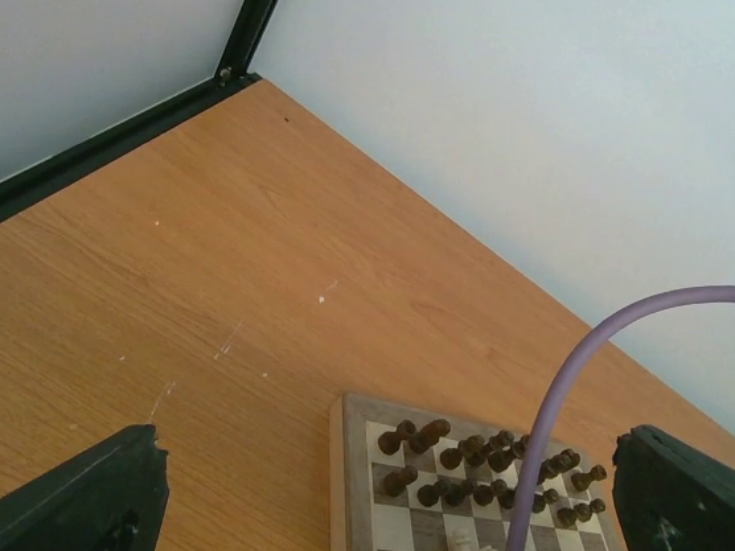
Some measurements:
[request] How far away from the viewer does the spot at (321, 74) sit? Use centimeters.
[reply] Approx. 69.4 centimeters
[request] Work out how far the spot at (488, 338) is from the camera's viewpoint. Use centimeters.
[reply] Approx. 60.1 centimeters
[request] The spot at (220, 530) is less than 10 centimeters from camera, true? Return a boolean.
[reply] False
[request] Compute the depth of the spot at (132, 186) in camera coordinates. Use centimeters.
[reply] Approx. 45.7 centimeters
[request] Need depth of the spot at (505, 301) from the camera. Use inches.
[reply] Approx. 26.5 inches
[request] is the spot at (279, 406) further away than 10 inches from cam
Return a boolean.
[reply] True
